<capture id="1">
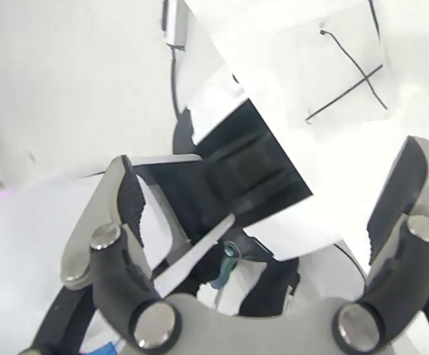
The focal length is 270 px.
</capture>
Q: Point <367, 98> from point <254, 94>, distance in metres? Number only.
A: 0.131
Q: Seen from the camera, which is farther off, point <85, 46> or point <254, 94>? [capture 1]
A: point <85, 46>
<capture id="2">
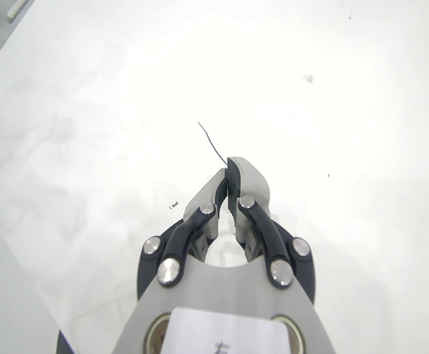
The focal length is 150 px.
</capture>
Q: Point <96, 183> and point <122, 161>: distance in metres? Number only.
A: 0.048
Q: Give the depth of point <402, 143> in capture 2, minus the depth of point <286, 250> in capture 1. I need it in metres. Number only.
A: -0.658
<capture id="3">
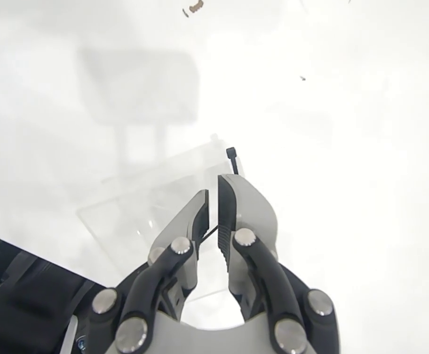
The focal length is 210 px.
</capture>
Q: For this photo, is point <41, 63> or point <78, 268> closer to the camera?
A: point <41, 63>
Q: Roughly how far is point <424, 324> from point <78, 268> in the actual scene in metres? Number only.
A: 0.409
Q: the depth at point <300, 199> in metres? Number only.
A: 0.174
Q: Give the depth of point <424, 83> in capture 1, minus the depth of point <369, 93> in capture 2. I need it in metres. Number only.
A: 0.039
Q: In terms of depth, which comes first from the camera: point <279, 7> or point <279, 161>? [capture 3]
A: point <279, 7>
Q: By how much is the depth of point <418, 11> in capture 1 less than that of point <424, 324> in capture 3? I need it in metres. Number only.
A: 0.085
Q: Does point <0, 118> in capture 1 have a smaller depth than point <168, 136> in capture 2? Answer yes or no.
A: No.
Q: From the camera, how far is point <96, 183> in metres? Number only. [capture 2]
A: 0.203
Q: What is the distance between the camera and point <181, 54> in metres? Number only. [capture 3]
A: 0.129
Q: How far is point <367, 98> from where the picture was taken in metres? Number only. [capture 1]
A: 0.225
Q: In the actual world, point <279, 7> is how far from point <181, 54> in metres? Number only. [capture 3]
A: 0.062
